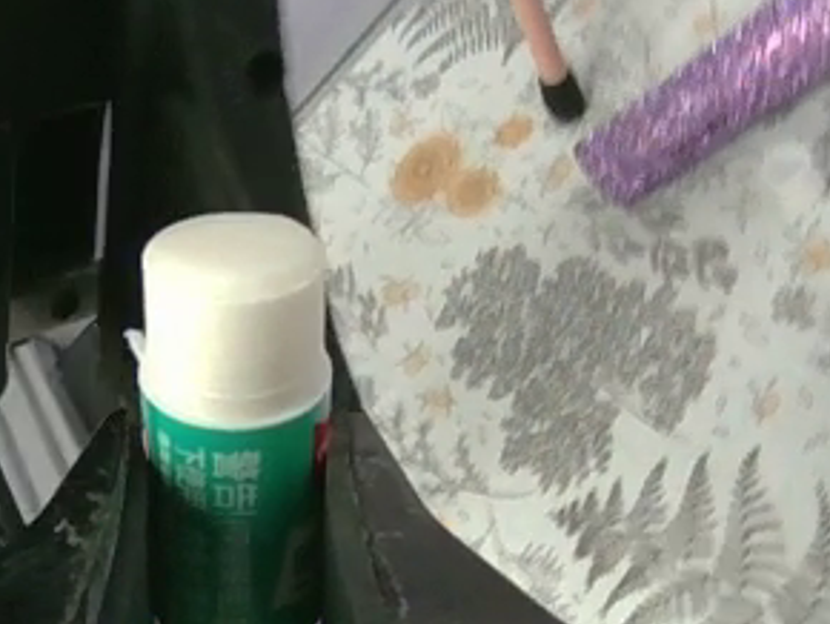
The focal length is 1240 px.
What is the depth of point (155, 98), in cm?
17.7
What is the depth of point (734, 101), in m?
0.535
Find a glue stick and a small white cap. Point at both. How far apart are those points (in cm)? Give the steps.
Glue stick: pixel (230, 347), depth ≈ 11.5 cm
Small white cap: pixel (238, 261), depth ≈ 11.5 cm
Gap across the image ≈ 0.8 cm
Depth gap = 11.5 - 11.5 = 0.0 cm
Distance = sqrt(gap across the image^2 + depth gap^2) = sqrt(0.8^2 + 0.0^2) = 0.8 cm
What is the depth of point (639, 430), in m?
0.517
